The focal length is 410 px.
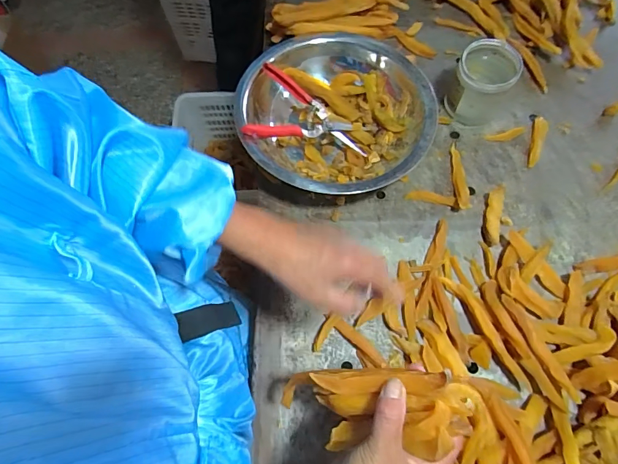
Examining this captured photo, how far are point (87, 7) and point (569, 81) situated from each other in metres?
1.940

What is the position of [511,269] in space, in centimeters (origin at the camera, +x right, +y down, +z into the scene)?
(25.4, 4.7, 51.8)

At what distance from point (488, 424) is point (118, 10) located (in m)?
2.023

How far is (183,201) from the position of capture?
331 mm

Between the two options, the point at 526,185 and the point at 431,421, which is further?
the point at 526,185

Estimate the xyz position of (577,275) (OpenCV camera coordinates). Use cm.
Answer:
(34.7, 5.6, 53.0)

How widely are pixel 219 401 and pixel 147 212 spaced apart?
18.4 centimetres

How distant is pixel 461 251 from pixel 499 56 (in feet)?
0.987

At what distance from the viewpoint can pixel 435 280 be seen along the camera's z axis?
53.6 cm

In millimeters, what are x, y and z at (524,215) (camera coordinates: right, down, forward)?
(305, -24, 581)

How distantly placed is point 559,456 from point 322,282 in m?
0.349

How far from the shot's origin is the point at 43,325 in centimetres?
17.8

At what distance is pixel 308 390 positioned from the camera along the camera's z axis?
505 mm

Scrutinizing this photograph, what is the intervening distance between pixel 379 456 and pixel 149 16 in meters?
1.866

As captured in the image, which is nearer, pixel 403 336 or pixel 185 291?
pixel 185 291

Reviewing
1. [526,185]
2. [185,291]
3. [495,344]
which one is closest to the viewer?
[185,291]

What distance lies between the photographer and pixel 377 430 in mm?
295

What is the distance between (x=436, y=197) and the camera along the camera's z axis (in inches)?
23.42

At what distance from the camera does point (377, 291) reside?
15.42 inches

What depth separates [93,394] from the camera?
187mm

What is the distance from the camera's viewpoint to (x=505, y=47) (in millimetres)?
598

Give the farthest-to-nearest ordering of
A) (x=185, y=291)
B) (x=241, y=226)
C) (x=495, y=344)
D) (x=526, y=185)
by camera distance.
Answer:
(x=526, y=185), (x=495, y=344), (x=185, y=291), (x=241, y=226)

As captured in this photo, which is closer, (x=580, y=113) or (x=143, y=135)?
(x=143, y=135)
